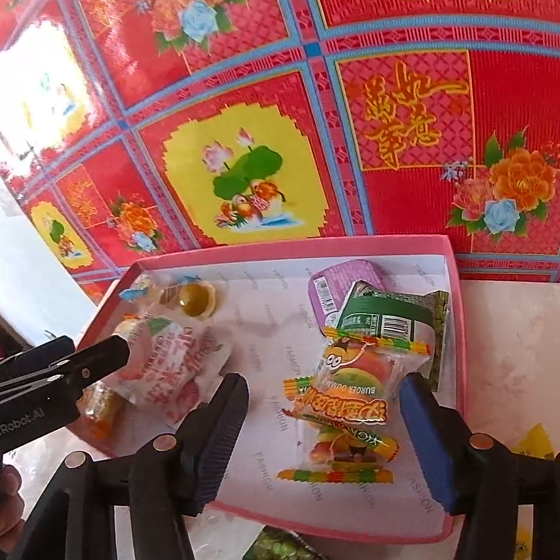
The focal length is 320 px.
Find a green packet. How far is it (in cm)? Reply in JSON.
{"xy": [372, 311], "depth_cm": 15.6}
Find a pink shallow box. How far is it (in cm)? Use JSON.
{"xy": [265, 316], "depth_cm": 22.5}
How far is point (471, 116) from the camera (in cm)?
13.2
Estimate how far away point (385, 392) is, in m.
0.135
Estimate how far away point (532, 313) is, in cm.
17.3
